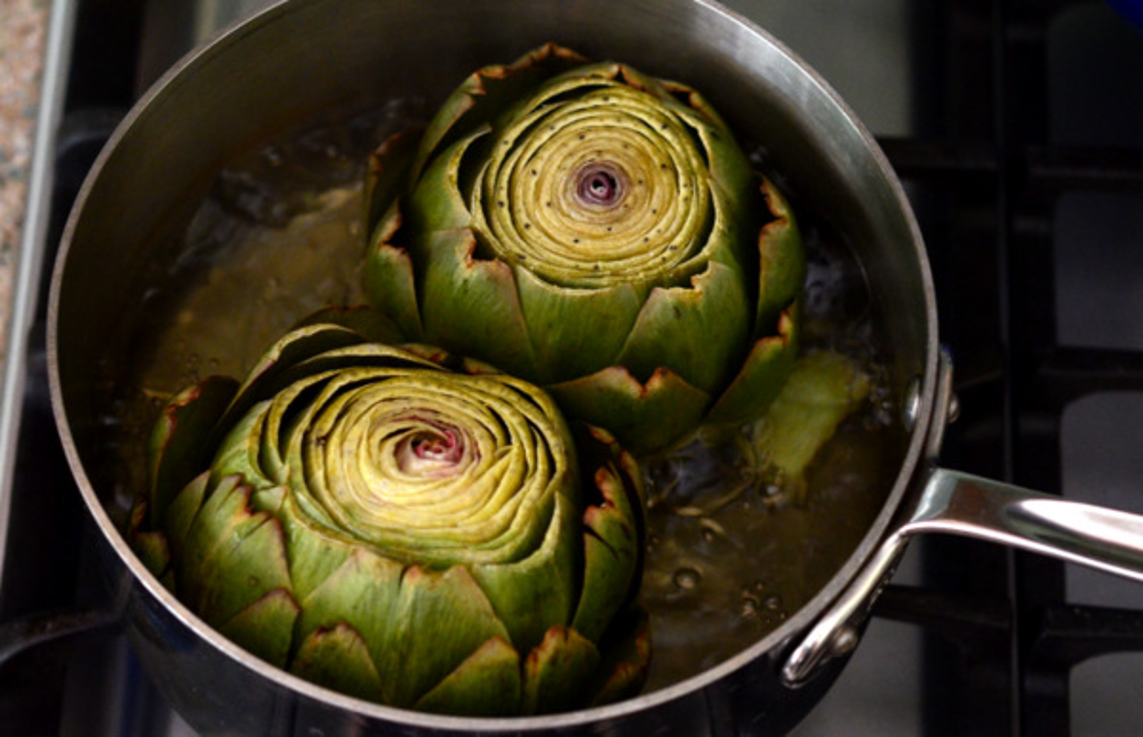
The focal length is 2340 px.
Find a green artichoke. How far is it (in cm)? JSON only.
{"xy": [402, 528], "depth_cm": 50.0}
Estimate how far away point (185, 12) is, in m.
0.63
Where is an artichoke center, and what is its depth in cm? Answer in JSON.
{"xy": [597, 191], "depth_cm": 54.7}
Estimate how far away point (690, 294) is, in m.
0.53
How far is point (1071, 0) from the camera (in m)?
0.64
